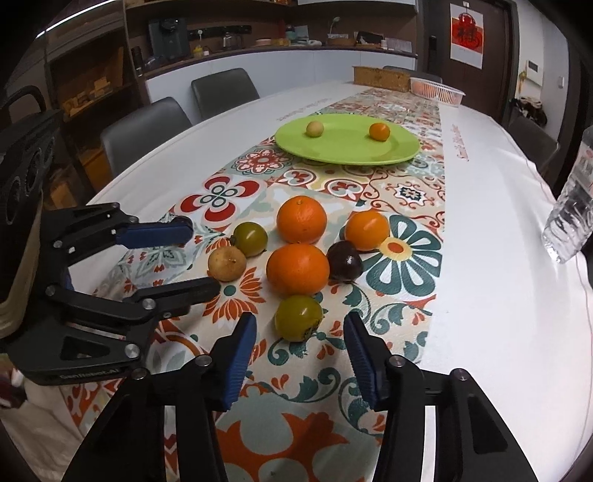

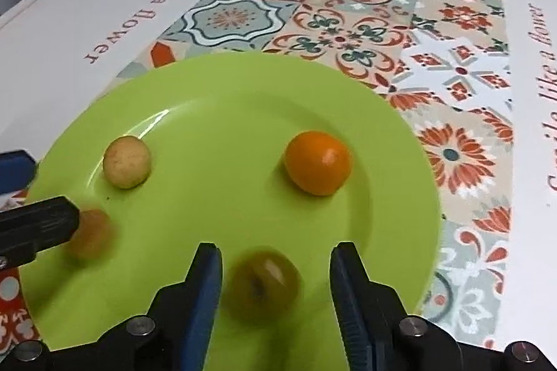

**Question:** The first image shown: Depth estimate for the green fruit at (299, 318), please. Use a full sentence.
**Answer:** The camera's distance to the green fruit at (299, 318) comes out to 4.7 inches.

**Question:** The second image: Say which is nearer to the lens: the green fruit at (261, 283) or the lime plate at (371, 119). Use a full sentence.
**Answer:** The nearer to the camera, of the green fruit at (261, 283) and the lime plate at (371, 119), is the green fruit.

